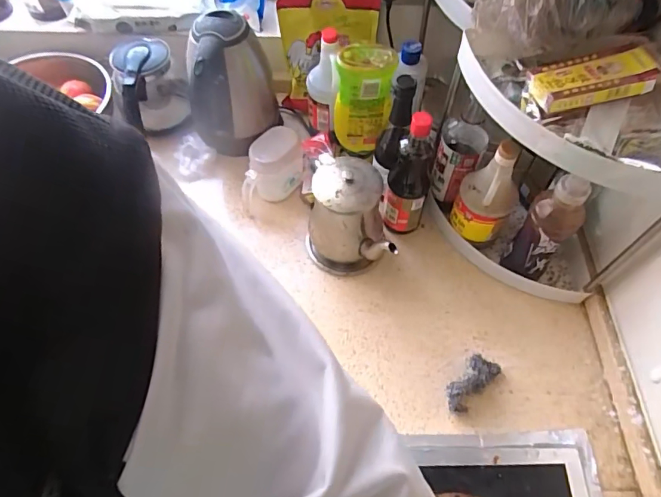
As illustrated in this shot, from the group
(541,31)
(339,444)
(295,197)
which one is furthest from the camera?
(295,197)

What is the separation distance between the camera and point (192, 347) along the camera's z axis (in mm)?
236

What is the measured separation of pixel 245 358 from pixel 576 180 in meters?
0.493

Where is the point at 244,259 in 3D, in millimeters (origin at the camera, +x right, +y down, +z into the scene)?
(-54, 6, 300)

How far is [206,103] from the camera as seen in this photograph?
31.93 inches

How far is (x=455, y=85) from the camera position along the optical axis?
2.148 feet

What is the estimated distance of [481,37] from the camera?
1.886 ft

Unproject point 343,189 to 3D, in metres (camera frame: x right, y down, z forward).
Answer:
(0.019, -0.085, 0.652)

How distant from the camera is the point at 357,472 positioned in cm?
25.9

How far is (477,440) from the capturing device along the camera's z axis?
2.079ft

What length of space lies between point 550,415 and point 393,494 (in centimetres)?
47.7

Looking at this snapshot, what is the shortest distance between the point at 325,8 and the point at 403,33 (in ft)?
0.502

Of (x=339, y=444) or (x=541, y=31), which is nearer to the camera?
(x=339, y=444)

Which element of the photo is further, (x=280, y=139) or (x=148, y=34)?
(x=148, y=34)

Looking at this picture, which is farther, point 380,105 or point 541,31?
point 380,105

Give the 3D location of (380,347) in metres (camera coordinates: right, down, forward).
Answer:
(0.075, 0.146, 0.703)

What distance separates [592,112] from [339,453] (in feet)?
1.646

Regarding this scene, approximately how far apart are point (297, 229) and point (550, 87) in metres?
0.457

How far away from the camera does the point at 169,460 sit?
245 millimetres

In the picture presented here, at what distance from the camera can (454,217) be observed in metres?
0.736

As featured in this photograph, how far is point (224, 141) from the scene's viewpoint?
86.3cm

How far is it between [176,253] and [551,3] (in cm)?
53.0

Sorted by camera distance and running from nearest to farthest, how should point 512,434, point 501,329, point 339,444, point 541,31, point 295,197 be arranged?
point 339,444
point 541,31
point 512,434
point 501,329
point 295,197
